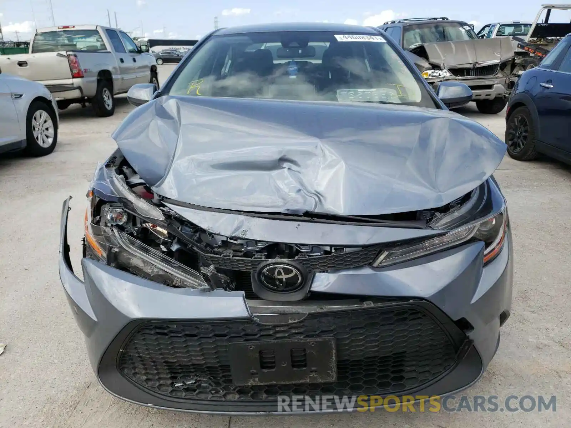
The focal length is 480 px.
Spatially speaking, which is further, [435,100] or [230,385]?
[435,100]

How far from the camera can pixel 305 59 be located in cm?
303

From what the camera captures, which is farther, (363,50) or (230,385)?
(363,50)

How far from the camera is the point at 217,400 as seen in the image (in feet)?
5.42

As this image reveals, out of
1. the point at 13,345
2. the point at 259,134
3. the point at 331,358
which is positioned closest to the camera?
the point at 331,358

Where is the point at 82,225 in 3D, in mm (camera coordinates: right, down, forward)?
(-1676, 96, 3947)

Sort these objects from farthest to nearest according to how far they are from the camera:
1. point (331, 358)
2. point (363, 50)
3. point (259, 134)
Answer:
1. point (363, 50)
2. point (259, 134)
3. point (331, 358)

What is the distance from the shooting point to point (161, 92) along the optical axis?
295cm

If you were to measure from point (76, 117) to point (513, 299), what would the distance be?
922 centimetres

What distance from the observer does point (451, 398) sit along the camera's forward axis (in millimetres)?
2072

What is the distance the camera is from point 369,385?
5.43ft

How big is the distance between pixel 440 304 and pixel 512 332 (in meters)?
1.18

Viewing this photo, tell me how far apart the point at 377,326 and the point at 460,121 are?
44.0 inches

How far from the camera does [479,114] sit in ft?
30.2

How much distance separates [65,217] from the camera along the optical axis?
2207mm

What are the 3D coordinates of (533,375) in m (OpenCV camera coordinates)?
(1.14, 0.74, 2.19)

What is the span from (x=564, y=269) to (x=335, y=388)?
2.27m

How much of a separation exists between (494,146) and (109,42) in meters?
9.70

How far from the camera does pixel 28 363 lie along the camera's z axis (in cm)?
233

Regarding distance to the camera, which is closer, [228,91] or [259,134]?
[259,134]

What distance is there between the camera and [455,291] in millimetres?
1597

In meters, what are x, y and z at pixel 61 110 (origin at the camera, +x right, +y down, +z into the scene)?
(-4.99, -2.32, 10.66)

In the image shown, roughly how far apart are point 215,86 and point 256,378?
188cm
